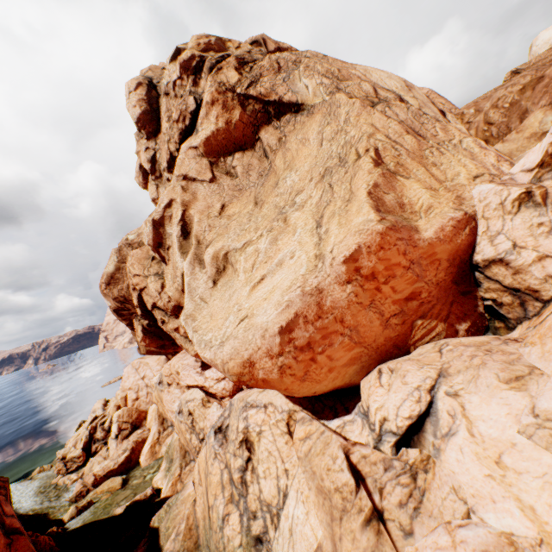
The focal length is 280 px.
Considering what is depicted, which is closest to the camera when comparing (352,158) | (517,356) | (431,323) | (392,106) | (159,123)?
(517,356)

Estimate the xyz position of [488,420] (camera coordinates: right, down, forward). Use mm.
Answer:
(5004, 3400, 6496)

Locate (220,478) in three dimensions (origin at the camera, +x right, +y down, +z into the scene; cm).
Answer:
(-224, 815, 1112)

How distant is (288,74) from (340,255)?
14055 millimetres

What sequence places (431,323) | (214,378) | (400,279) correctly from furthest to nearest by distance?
(214,378) → (431,323) → (400,279)

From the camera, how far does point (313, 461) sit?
9.07 meters

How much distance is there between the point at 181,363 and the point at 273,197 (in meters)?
18.7

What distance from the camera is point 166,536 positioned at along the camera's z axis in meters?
14.0

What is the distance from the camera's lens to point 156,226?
14.3 metres

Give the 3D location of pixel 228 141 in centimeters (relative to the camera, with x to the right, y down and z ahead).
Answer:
(-270, -758, 1559)

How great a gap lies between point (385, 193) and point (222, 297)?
7.39m

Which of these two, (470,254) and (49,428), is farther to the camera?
(49,428)

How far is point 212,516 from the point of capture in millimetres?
10836

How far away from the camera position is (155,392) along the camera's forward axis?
1403 inches

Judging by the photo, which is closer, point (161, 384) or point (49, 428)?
point (161, 384)

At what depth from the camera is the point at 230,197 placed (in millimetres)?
14398

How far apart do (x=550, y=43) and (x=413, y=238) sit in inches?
1279

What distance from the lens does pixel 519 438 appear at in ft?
19.3

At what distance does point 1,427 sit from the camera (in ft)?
222

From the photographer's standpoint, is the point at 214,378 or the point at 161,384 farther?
the point at 161,384

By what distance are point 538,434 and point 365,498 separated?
4.40 metres

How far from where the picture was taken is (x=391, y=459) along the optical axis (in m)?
8.26

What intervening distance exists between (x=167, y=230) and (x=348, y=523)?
13587mm
